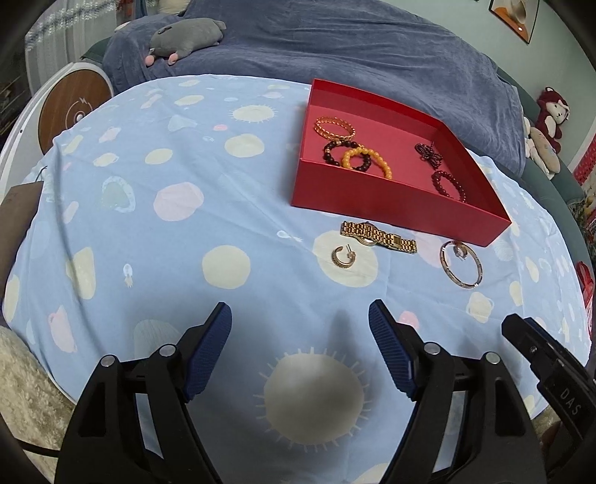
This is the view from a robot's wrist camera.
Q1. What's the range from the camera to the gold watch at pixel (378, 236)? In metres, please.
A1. 0.185

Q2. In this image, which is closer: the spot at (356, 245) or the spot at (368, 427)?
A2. spot at (368, 427)

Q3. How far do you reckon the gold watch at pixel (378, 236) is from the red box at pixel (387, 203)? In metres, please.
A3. 0.029

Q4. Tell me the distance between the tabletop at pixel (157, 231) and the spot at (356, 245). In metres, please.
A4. 0.161

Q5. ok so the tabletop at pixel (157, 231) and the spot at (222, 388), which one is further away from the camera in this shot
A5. tabletop at pixel (157, 231)

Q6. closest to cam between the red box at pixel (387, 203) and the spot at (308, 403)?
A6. spot at (308, 403)

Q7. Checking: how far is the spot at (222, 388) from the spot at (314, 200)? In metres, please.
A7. 0.152

